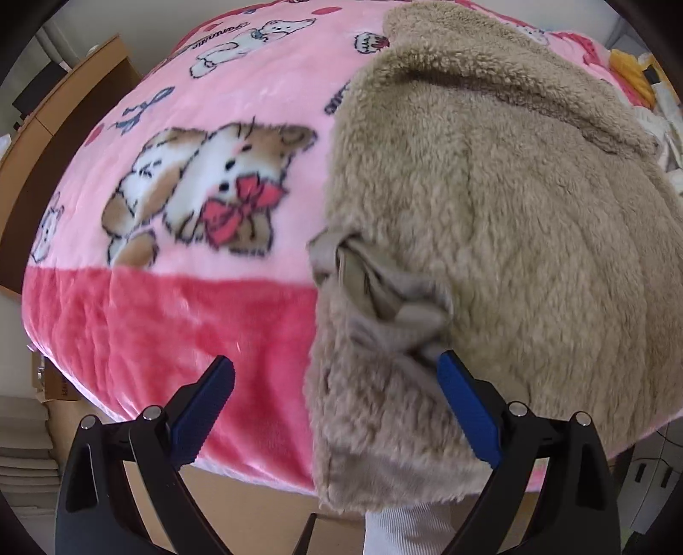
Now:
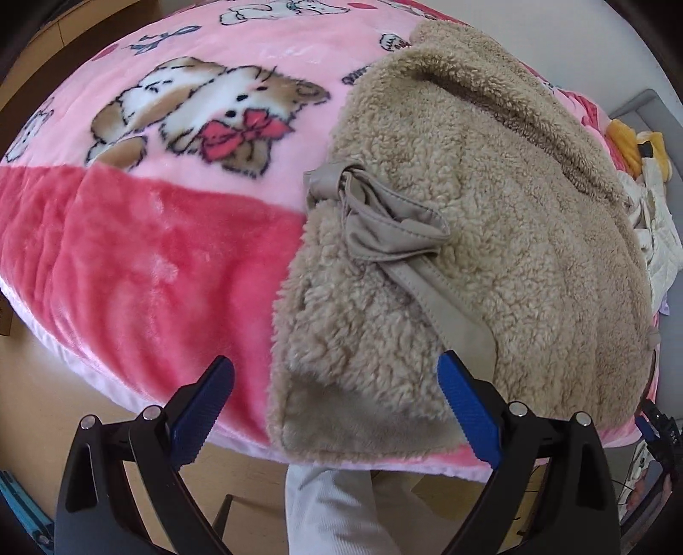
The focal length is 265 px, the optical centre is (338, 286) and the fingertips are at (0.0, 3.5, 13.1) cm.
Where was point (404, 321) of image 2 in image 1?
[421, 398]
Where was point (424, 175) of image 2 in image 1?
[426, 226]
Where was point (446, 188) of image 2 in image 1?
[452, 236]
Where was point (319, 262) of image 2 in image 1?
[334, 349]
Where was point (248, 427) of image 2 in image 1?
[304, 481]
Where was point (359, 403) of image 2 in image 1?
[391, 463]
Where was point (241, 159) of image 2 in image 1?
[245, 238]
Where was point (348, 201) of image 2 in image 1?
[344, 293]
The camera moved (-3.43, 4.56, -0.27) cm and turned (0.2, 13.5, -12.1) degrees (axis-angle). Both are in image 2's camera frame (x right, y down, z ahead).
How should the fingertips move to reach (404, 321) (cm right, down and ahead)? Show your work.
In image 1: (421, 398)
Lens distortion: too large to triangulate
Depth ≈ 14.1 cm
Right of the camera = (x - centre x) · depth / focal length = (404 - 338) · 14.1 / 265 = 3.5 cm
Down from the camera = (y - centre y) · depth / focal length = (321 - 286) · 14.1 / 265 = 1.9 cm
Offset = (right, down, depth) - fingertips = (3.5, 1.9, 14.1) - (0.0, 3.5, 13.1) = (3.5, -1.6, 1.0) cm
Between the fingers? maybe
